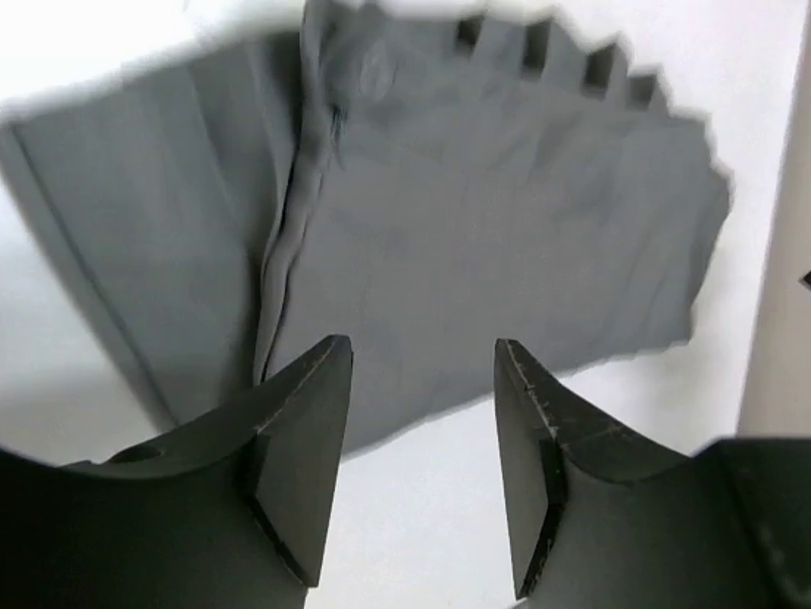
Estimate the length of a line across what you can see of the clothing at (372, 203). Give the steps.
True span ≈ 21.0 cm
Edges: (307, 4), (441, 412)
Span in the image = √((441 − 307)² + (412 − 4)²) = 429 px
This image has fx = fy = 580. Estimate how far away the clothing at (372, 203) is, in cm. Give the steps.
Depth = focal length × true span ÷ span in the image = 580 × 21.0 ÷ 429 = 28.4 cm
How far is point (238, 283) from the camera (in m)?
0.227
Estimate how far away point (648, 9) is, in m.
0.415
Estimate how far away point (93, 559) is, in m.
0.050
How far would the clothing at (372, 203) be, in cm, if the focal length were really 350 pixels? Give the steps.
Depth = focal length × true span ÷ span in the image = 350 × 21.0 ÷ 429 = 17.1 cm
